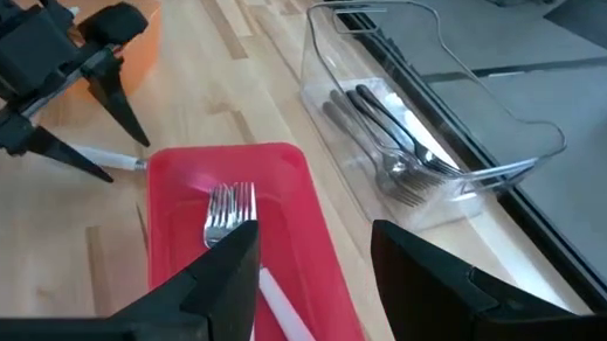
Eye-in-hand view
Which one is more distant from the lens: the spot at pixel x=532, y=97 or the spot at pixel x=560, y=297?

The spot at pixel x=532, y=97

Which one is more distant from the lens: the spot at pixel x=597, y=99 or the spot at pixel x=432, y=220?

The spot at pixel x=597, y=99

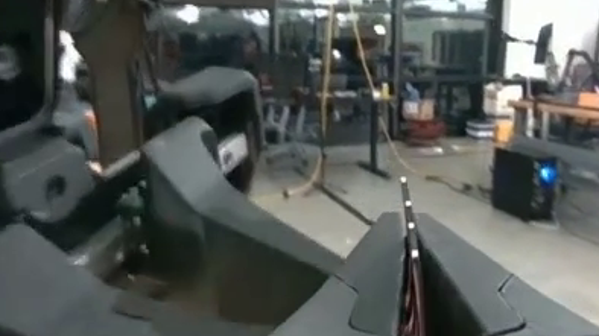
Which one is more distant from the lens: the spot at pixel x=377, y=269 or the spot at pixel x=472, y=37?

The spot at pixel x=472, y=37

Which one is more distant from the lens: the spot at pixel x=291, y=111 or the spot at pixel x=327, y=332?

The spot at pixel x=291, y=111

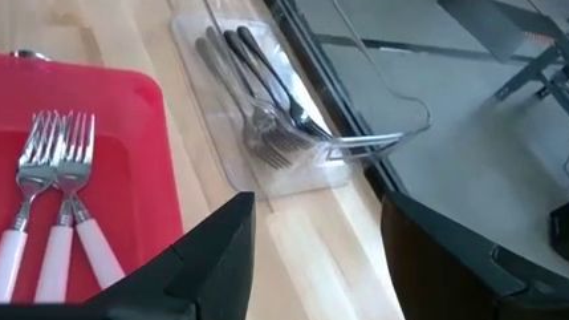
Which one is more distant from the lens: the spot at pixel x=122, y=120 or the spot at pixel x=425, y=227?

The spot at pixel x=122, y=120

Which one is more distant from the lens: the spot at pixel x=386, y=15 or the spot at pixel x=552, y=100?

The spot at pixel x=552, y=100

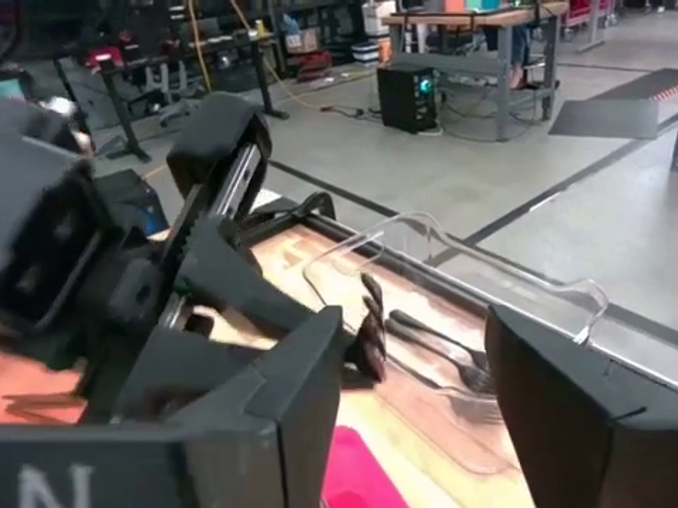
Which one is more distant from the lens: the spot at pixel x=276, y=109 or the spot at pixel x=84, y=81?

The spot at pixel x=276, y=109

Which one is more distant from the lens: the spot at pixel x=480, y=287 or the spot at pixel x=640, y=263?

The spot at pixel x=640, y=263

